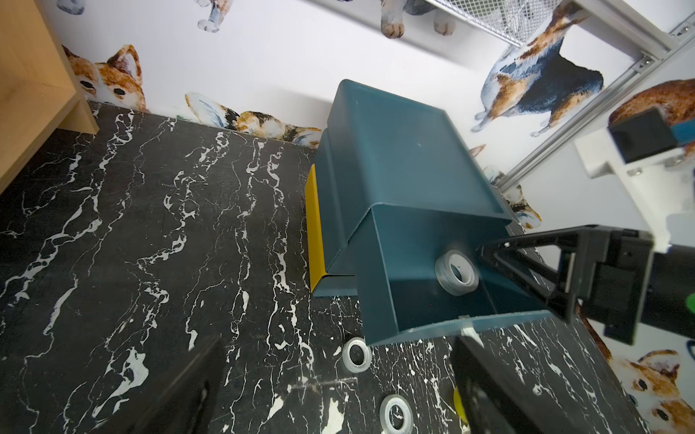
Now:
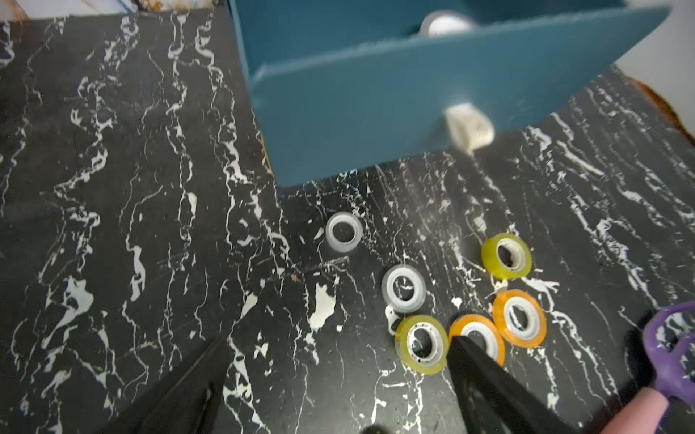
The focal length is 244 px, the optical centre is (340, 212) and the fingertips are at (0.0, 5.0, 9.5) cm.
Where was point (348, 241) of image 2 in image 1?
[360, 364]
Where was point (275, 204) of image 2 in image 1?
[307, 317]
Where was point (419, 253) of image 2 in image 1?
[409, 386]
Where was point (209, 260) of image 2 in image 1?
[250, 357]
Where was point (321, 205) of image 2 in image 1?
[342, 325]
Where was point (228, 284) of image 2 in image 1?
[262, 384]
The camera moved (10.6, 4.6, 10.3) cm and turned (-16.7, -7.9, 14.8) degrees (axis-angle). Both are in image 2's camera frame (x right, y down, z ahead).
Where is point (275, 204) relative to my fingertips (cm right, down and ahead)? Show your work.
Match in image 1: (307, 317)
Lens distortion: small
Corrected for the turn = (307, 317) rotated by (16.7, 7.9, -14.8) degrees = (359, 241)
Shift in x = 359 - 275 = 84 px
Pixels from centre = 359 - 340 = 19 px
Depth = (focal length * move right - pixels from centre * move ahead) / shift = (244 * 10.6 - 19 * 10.3) / 84 = (2586.4 - 195.7) / 84 = 2390.7 / 84 = 28.5 cm
Right of the camera = (x - centre x) * depth / focal length = (275 - 340) * 28.5 / 244 = -7.6 cm
Down from the camera = (y - centre y) * depth / focal length = (204 - 212) * 28.5 / 244 = -0.9 cm
Offset = (right, down, depth) - fingertips = (-7.6, -0.9, 28.5) - (0.0, 5.0, 9.5) = (-7.6, -5.9, 19.0) cm
Between the fingers? no
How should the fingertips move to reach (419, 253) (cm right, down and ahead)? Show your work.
Match in image 1: (409, 386)
Lens distortion: small
Corrected for the turn = (409, 386) rotated by (16.7, 7.9, -14.8) degrees = (466, 278)
Shift in x = 466 - 419 = 47 px
Pixels from centre = 466 - 340 = 126 px
Depth = (focal length * move right - pixels from centre * move ahead) / shift = (244 * 10.6 - 126 * 10.3) / 47 = (2586.4 - 1297.8) / 47 = 1288.6 / 47 = 27.4 cm
Right of the camera: about 9.0 cm
Down from the camera: about 4.4 cm
Offset = (right, down, depth) - fingertips = (9.0, 4.4, 27.4) - (0.0, 5.0, 9.5) = (9.0, -0.6, 17.9) cm
Between the fingers? no
